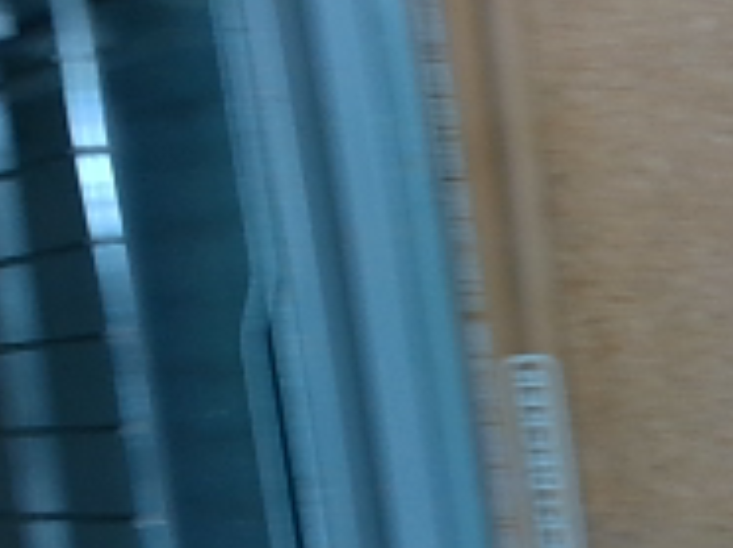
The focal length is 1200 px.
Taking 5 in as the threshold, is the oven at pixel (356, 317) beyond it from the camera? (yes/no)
yes
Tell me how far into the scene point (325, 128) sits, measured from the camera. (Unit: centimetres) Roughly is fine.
approx. 28 cm
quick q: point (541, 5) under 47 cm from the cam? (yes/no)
yes
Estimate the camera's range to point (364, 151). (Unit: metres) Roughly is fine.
approx. 0.28 m
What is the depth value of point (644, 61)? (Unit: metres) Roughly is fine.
approx. 0.31 m
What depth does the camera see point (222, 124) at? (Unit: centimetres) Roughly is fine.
approx. 31 cm
